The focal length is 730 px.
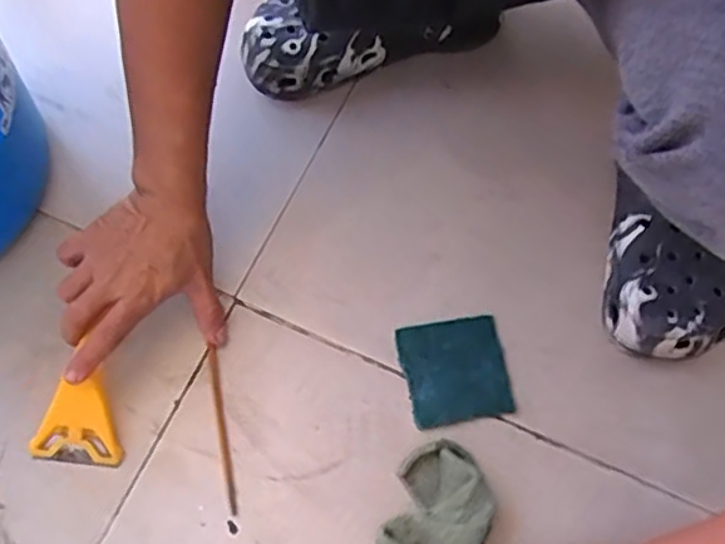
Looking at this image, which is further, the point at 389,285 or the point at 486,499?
the point at 389,285

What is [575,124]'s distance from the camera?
0.604 meters

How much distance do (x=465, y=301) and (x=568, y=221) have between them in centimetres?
10.8

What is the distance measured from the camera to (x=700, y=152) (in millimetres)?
261

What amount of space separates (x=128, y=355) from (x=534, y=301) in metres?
0.305

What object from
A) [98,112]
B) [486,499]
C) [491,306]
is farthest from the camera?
[98,112]

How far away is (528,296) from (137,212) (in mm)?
295

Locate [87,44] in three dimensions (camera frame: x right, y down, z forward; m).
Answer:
(-0.247, -0.205, 0.658)

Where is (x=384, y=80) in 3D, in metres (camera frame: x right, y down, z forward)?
(0.019, -0.166, 0.635)

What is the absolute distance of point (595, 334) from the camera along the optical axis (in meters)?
0.555

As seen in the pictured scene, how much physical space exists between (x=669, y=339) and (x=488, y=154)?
20.5 centimetres

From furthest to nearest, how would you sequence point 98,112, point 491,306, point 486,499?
point 98,112
point 491,306
point 486,499

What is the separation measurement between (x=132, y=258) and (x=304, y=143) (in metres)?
0.185

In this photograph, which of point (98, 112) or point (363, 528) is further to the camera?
point (98, 112)

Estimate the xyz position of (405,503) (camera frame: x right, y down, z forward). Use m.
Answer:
(0.030, 0.159, 0.504)

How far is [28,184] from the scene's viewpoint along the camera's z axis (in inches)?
21.67

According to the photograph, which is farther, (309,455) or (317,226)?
(317,226)

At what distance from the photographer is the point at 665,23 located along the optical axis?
273mm

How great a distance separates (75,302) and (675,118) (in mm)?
398

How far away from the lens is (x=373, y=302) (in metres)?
0.565

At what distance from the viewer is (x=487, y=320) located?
556mm

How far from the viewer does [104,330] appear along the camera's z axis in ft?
1.613

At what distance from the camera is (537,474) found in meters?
0.516
